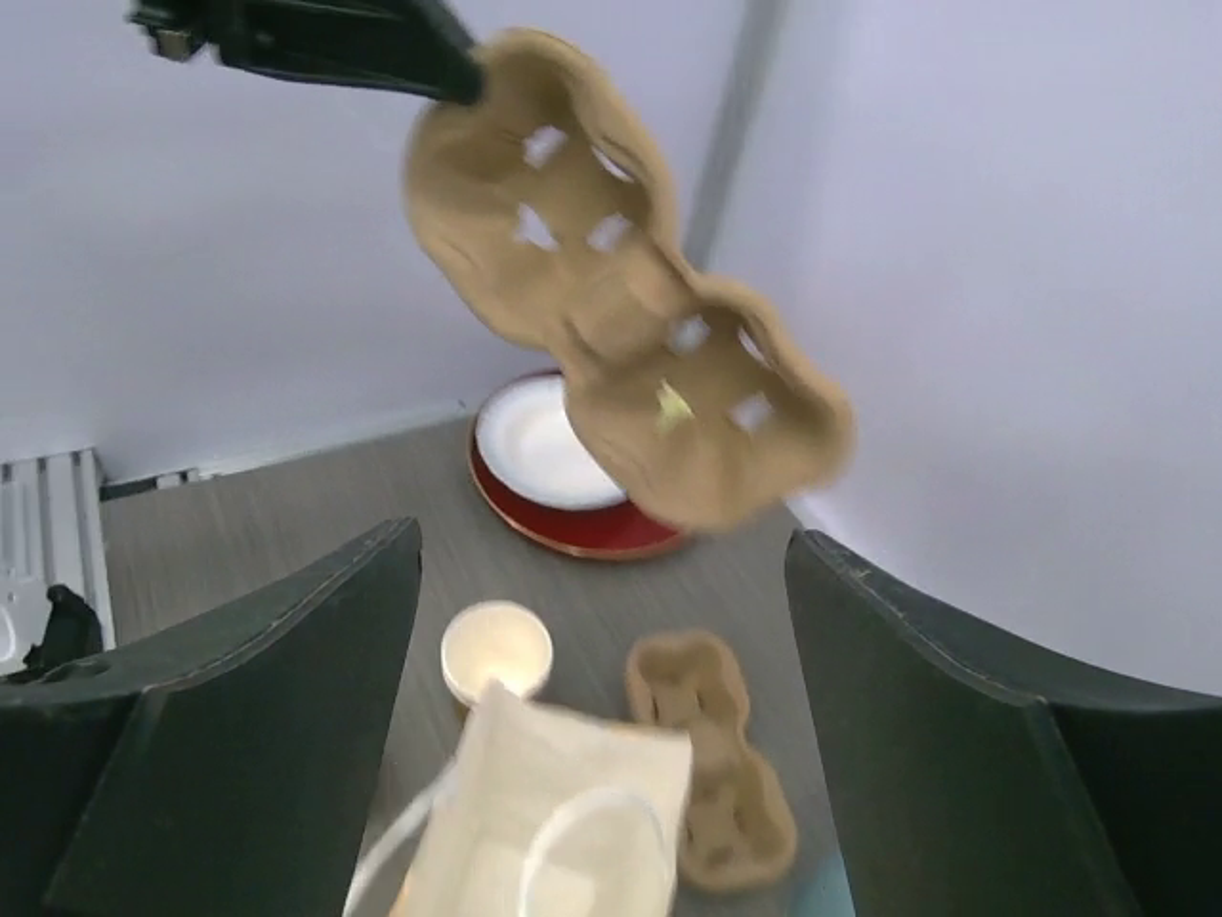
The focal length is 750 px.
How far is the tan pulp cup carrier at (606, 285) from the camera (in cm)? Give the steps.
Real span ≈ 19.7 cm
Opposite edges: (474, 107), (768, 503)
Apparent span = √((768 - 474)² + (503 - 107)²) = 493 px
Depth = focal length · real span / apparent span = 750 · 19.7 / 493 = 30.0 cm
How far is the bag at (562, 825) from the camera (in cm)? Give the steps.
Real span ≈ 11.7 cm
Opposite edges: (445, 798), (674, 852)
Apparent span = √((674 - 445)² + (852 - 798)²) = 235 px
Depth = focal length · real span / apparent span = 750 · 11.7 / 235 = 37.3 cm
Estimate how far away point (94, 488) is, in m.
0.760
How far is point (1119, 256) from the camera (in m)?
0.562
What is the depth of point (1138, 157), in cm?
53.6
